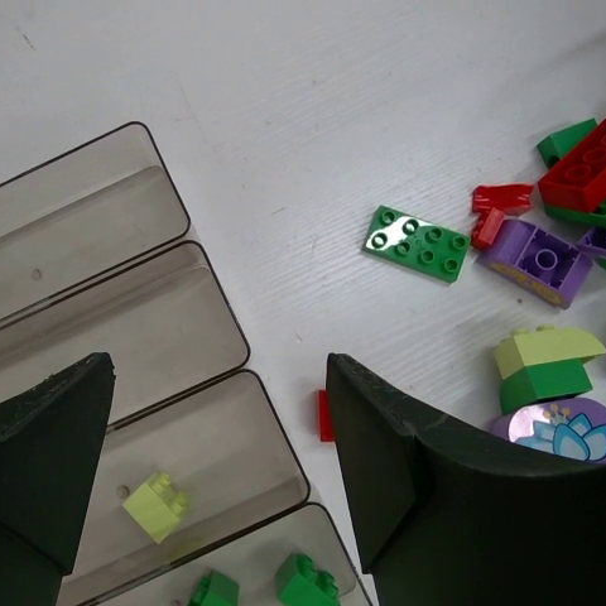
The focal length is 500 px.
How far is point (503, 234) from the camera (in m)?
0.314
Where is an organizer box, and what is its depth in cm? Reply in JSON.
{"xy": [54, 272], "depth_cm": 34.2}
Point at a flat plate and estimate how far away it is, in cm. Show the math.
Pixel: (415, 245)
Edge pixels: (370, 226), (463, 262)
Apparent size = √((463 - 370)² + (262 - 226)²) = 100 px
Actual size ≈ 6.4 cm
Distance from the camera = focal length × actual size / apparent size = 500 × 6.4 / 100 = 32.0 cm
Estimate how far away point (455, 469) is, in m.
0.063
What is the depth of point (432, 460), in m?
0.070
